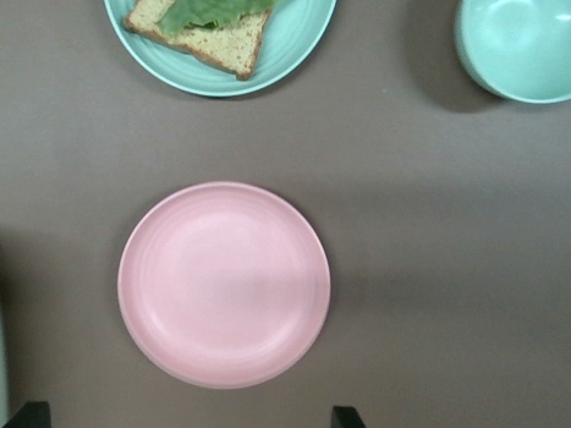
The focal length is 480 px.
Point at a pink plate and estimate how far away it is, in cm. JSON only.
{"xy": [224, 278], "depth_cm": 45.5}
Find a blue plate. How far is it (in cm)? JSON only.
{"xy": [300, 17], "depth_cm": 40.5}
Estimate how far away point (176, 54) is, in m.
0.417
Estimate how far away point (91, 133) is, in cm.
43.9
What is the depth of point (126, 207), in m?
0.451
